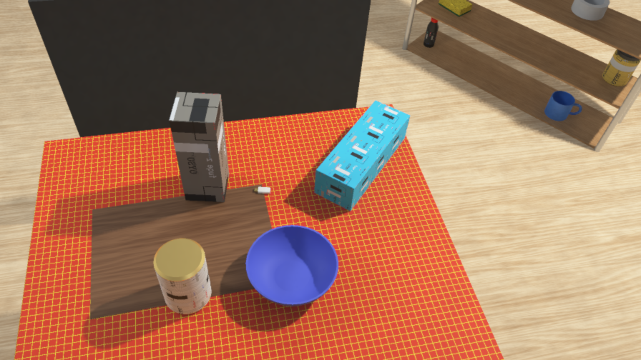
Find the depth of the box at pixel (200, 146). Give it in centimeters. Round it.
91
what's the real distance the can at pixel (183, 275) to the bowl at pixel (292, 265)
Give it in centimeters. Round it.
21
Measured from the camera, is the bowl at pixel (292, 265) farther than the spot at (343, 90)? Yes or no?
No.
From the camera, how far is the spot at (208, 285) in centimeters? Round it.
87
Checking: how far is the can at pixel (183, 275) from my camera right now in centimeters? Round it.
80
Find the depth of the spot at (425, 79). Give it in centimeters. Round it.
225
Estimate the distance between the camera and the spot at (393, 131). Give it in centimeters. Round it.
108
Report the depth value at the spot at (396, 143). Give it in centimeters. Round it.
111
